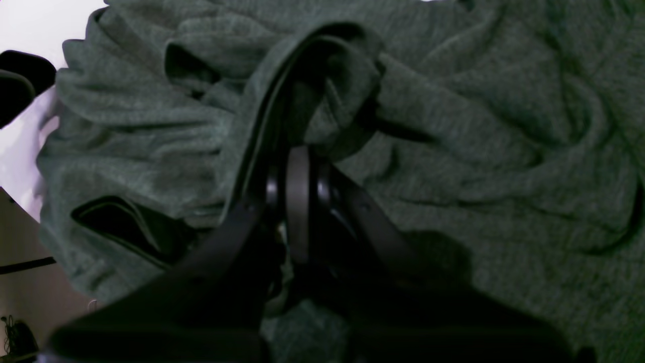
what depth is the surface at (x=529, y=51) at 4.3 inches
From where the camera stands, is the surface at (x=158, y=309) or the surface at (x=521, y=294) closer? the surface at (x=158, y=309)
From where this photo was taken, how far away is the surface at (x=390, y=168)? 4.8 inches
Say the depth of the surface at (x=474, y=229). 4.5 inches
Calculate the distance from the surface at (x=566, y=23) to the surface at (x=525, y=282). 4.2 inches
